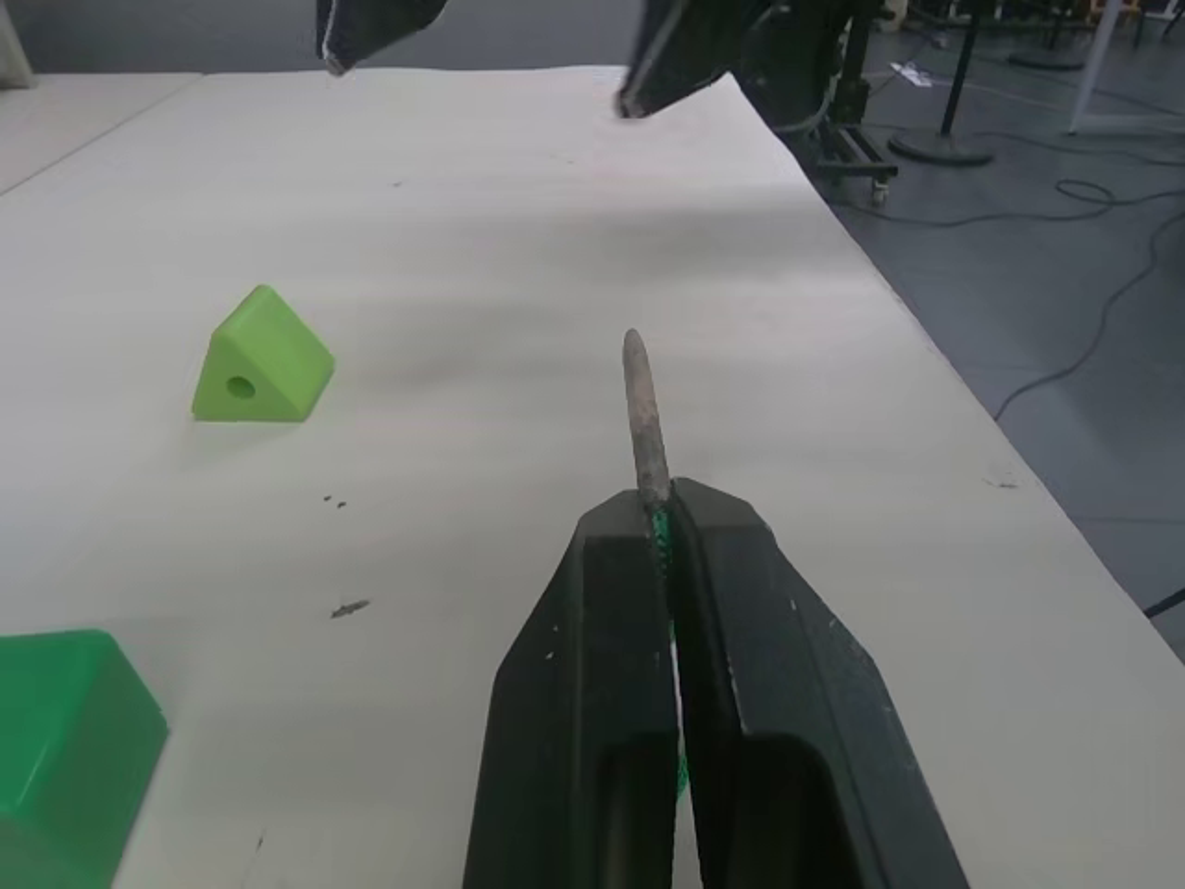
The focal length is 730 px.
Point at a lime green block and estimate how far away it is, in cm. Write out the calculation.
Location: (269, 369)
Opposite edges: (217, 419), (305, 326)
Span in the image = √((305 − 217)² + (419 − 326)²) = 128 px
True span ≈ 3.6 cm
Distance = focal length × true span / span in the image = 730 × 3.6 / 128 = 20.5 cm
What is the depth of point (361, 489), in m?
0.18
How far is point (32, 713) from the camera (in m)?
0.10
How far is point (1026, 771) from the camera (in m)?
0.12
